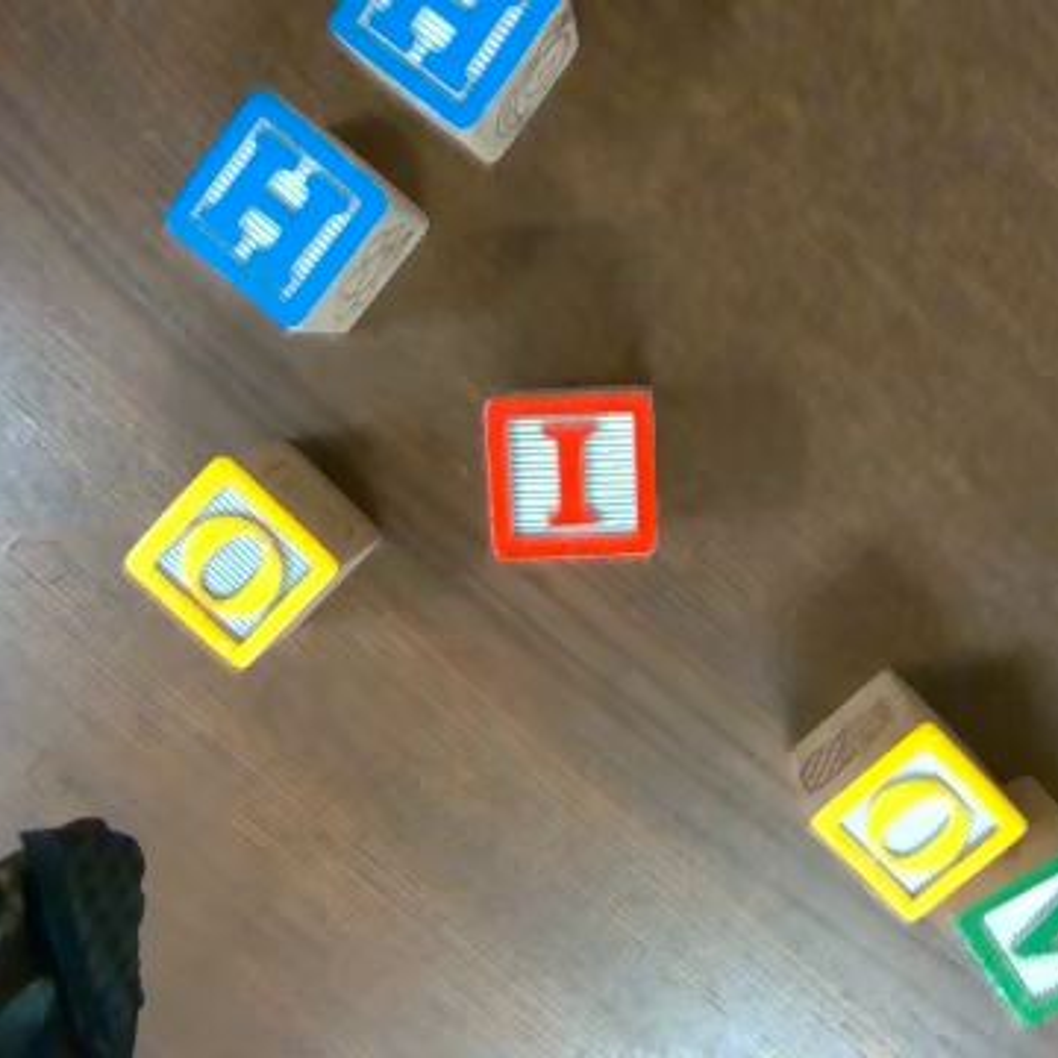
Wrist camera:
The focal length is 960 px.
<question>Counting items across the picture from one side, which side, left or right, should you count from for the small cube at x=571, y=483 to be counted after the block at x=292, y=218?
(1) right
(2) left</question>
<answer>2</answer>
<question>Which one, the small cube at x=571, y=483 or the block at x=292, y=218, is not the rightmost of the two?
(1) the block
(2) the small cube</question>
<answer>1</answer>
